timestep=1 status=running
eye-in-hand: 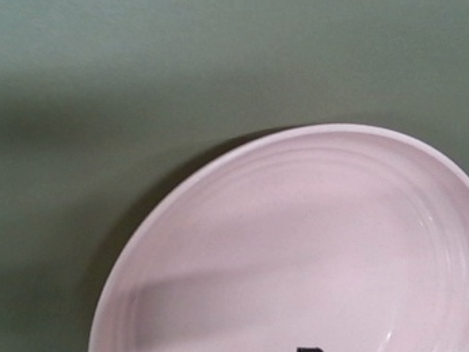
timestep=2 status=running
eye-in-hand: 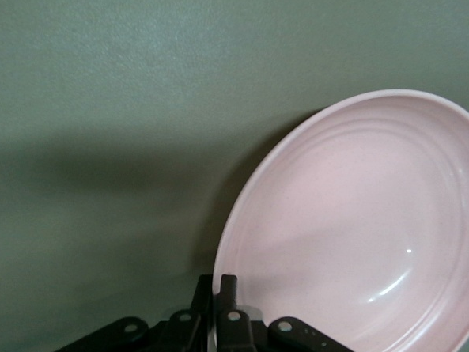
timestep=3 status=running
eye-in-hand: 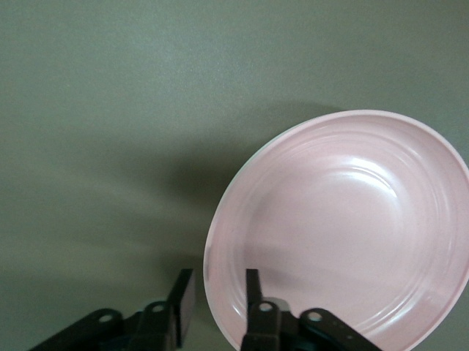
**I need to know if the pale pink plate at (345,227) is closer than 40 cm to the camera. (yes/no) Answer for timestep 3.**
yes

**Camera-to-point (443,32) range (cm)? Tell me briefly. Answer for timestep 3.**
Roughly 19.5 cm.

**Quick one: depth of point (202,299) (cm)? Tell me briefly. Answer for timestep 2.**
The camera is 13.4 cm from point (202,299).

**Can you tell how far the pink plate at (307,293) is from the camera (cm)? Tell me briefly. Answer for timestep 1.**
That's 25.7 cm.

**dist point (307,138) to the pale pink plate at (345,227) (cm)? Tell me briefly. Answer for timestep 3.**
Estimated: 7.6 cm.

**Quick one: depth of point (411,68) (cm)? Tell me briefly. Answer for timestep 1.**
Its depth is about 24.6 cm.

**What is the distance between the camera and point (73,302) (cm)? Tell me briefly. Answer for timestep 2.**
Close to 14.8 cm.

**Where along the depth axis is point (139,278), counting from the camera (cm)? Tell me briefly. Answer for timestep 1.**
22.3 cm.

